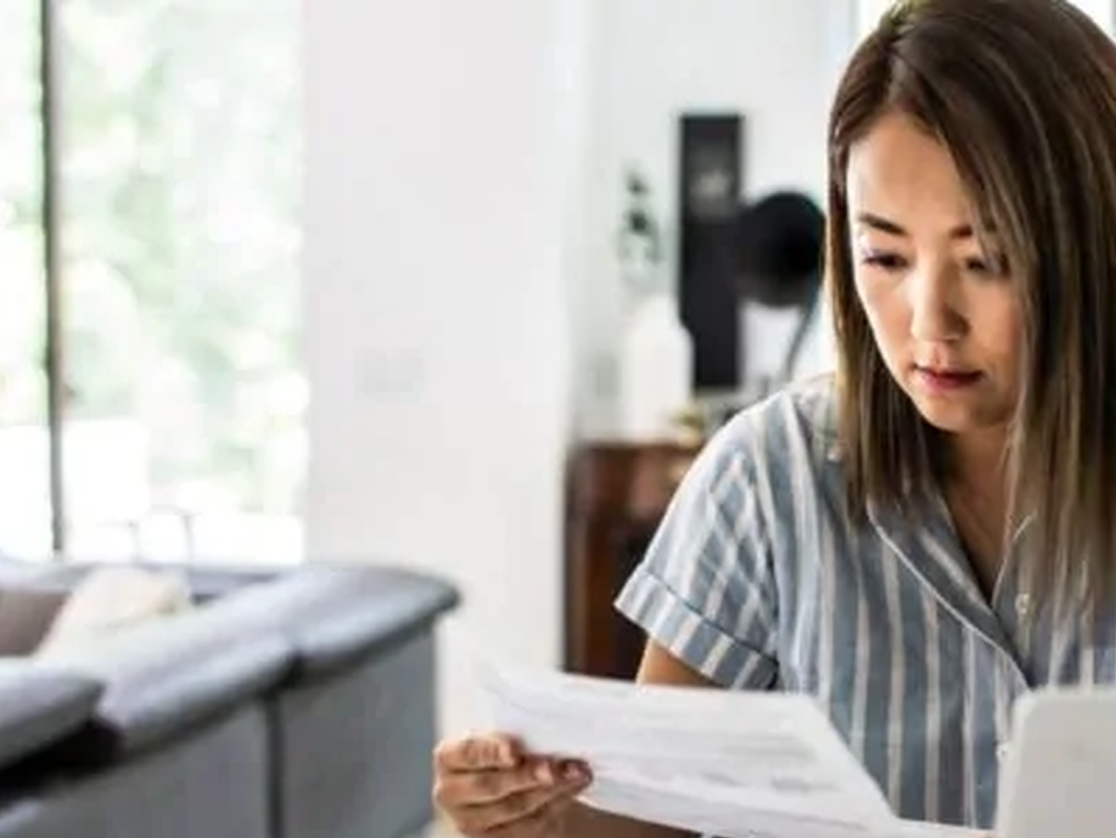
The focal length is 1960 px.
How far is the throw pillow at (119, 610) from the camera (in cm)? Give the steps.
Edge pixels: (34, 652), (192, 595)
Physical size ≈ 26.6 cm
Size in the image = √((192 − 34)² + (652 − 595)²) = 168 px
Distance = focal length × physical size / size in the image = 1960 × 26.6 / 168 = 310.3 cm
